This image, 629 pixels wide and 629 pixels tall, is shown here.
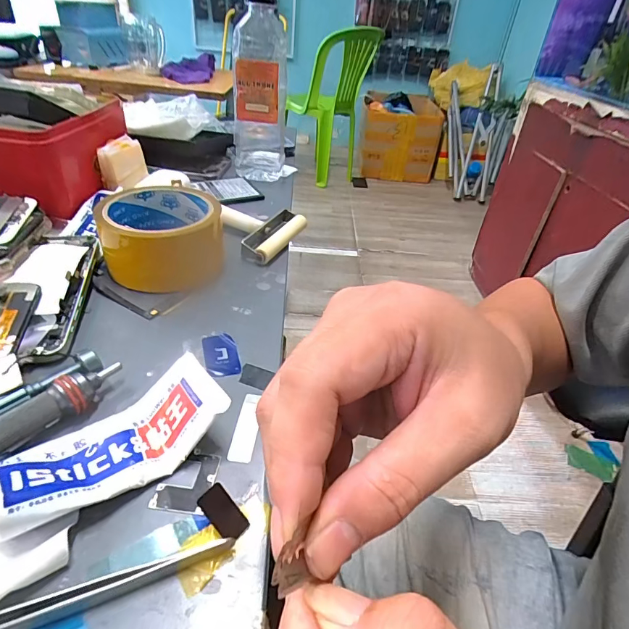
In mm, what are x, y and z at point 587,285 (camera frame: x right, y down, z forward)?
(202, -21, 302)

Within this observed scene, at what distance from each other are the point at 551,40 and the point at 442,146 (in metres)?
1.35

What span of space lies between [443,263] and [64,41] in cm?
146.6

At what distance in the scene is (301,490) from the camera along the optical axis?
121 mm

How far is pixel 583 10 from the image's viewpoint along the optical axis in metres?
1.08

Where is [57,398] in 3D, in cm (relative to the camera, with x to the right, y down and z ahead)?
(-13.3, 4.3, 21.2)

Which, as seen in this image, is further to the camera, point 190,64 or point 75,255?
point 190,64

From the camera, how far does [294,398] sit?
5.02 inches

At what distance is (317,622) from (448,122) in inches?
105.86

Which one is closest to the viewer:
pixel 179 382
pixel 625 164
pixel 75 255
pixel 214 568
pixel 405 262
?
pixel 214 568

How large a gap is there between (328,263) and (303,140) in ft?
3.95

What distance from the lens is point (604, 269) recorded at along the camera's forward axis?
29.3 cm

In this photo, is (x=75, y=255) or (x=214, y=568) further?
(x=75, y=255)

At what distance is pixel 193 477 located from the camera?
0.20 metres

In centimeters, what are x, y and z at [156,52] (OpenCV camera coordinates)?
(-41.6, -69.2, 107.6)

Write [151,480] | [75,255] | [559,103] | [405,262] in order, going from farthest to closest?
[405,262], [559,103], [75,255], [151,480]

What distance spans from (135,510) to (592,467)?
1201 mm

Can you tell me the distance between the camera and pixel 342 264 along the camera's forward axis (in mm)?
1765

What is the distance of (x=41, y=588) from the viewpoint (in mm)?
160

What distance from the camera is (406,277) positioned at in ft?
5.81

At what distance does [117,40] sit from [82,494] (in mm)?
1241

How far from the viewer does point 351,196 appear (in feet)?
7.39

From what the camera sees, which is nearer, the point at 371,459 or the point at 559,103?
the point at 371,459
